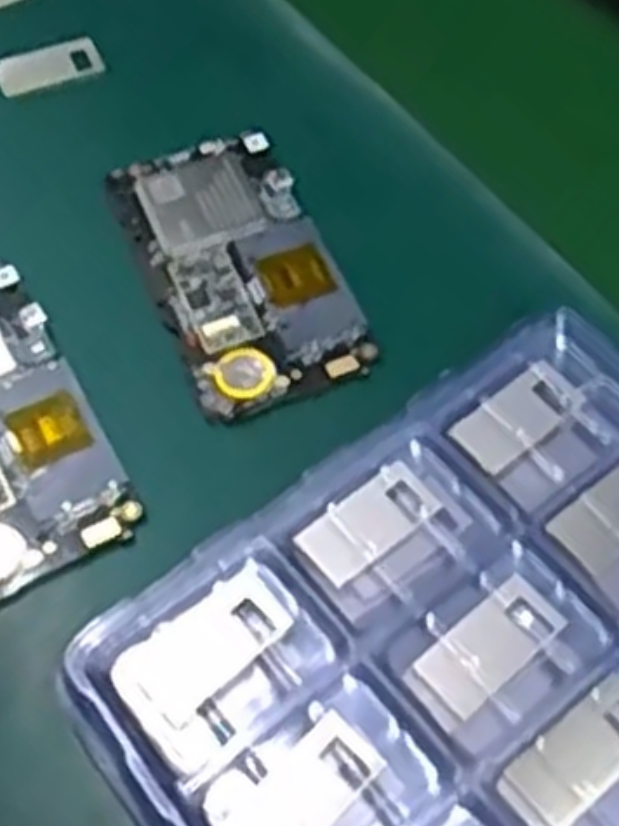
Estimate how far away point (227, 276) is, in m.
0.461
